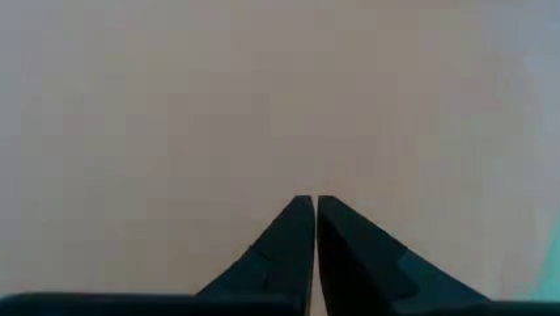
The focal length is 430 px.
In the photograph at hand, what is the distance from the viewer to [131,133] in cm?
12.8

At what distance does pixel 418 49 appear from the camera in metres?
0.14

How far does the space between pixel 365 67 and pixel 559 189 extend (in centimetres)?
7.6

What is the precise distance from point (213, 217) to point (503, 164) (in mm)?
96

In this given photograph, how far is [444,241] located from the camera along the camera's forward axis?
0.13m

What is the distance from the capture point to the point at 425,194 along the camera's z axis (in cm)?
13.5

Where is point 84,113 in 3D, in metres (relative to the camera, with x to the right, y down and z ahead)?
(-0.059, -0.014, 0.127)

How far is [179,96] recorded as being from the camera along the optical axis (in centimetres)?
13.2

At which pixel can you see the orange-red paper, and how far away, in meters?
[245,101], 0.134 meters

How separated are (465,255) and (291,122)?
0.224 feet

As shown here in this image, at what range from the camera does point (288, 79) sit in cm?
13.7

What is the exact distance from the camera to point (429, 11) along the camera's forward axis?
0.15 meters

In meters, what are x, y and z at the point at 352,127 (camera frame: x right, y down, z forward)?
(0.023, -0.010, 0.136)

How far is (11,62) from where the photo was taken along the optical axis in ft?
0.42

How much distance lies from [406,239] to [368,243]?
0.194 feet
